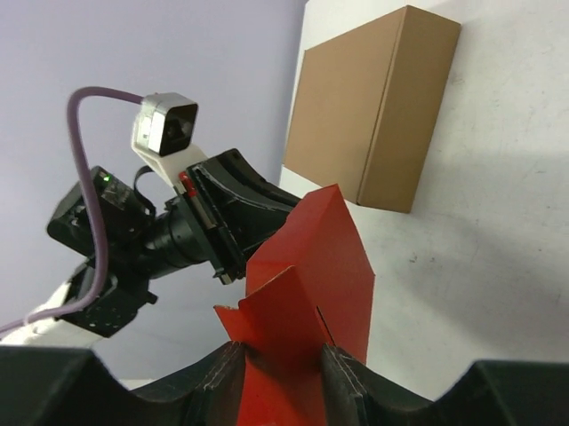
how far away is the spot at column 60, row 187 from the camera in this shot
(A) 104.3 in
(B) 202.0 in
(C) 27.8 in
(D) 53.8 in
C
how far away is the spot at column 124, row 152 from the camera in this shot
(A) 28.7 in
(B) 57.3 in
A
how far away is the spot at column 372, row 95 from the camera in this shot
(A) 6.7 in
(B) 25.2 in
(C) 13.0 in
C
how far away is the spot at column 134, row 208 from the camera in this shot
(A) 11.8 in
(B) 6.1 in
A
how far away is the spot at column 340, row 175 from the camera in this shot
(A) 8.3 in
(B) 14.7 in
B
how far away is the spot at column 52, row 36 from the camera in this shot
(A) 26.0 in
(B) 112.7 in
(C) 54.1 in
A
